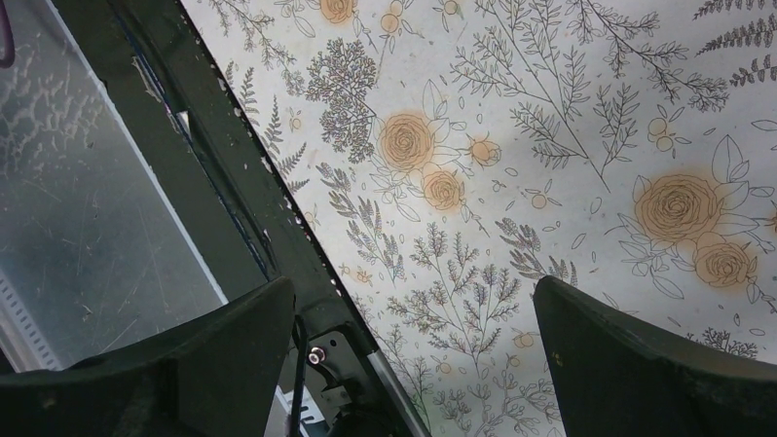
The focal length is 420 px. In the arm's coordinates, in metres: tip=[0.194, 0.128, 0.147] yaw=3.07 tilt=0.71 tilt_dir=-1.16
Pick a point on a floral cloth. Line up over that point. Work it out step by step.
Floral cloth: pixel (517, 137)
Spot straight below the gripper: (498, 207)
Offset right in the image ≈ 0.010 m
Offset up in the image ≈ 0.045 m
Image right, in the arm's axes = (cos(yaw), sin(yaw)) = (cos(3.07), sin(3.07)) = (-0.997, 0.072)
Image up, in the arm's axes = (-sin(yaw), cos(yaw)) = (-0.072, -0.997)
Move = offset right × image right + offset up × image up = 0.010 × (-0.997, 0.072) + 0.045 × (-0.072, -0.997) = (-0.013, -0.044) m
New position = tip + move = (0.194, 0.128) + (-0.013, -0.044) = (0.181, 0.084) m
Length of the move = √((-0.013)² + (-0.044)²) = 0.046 m
Lined up before the move (within 0.02 m)? 0.046 ≥ 0.02, so no
